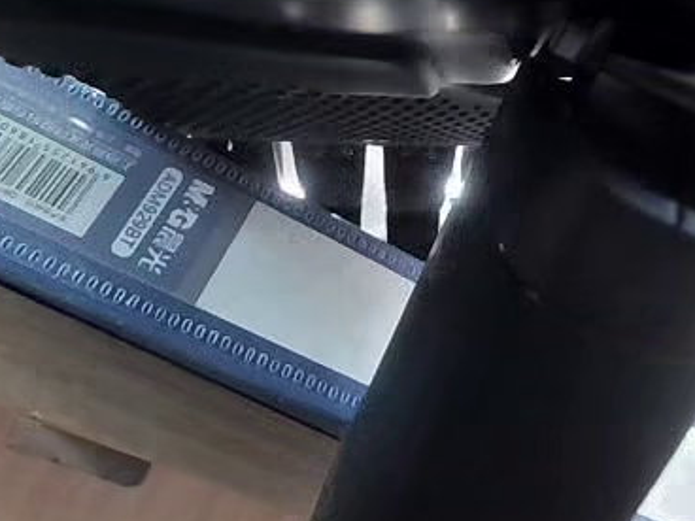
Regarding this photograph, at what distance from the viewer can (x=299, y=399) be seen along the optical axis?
0.091 m

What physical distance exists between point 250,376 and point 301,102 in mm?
43

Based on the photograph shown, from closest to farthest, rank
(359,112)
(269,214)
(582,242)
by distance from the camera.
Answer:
(582,242)
(359,112)
(269,214)

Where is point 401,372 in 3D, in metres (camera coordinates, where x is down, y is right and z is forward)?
(0.012, 0.005, 0.057)

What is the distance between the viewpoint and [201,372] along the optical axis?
91 mm

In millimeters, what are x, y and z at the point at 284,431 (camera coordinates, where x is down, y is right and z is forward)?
(28, -10, 94)

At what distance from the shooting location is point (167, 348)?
0.090m

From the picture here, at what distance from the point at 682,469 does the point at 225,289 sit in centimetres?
10.0

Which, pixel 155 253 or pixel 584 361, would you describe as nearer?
pixel 584 361

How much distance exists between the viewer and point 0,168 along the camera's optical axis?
0.092 m

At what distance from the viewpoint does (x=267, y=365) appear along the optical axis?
0.091 meters

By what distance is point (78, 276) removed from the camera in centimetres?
8.9

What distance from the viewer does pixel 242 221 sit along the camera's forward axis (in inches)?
3.80

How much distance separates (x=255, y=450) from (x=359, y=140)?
0.054 m

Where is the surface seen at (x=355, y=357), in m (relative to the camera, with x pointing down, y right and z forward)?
(0.016, 0.001, 0.094)

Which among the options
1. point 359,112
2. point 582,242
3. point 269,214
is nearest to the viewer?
point 582,242

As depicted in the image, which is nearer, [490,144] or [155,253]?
[490,144]

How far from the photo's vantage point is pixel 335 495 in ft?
0.205

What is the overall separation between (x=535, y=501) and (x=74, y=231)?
7.5 cm

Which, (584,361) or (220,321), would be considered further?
(220,321)

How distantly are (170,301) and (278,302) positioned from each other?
1.6 cm

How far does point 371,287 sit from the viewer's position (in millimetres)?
99
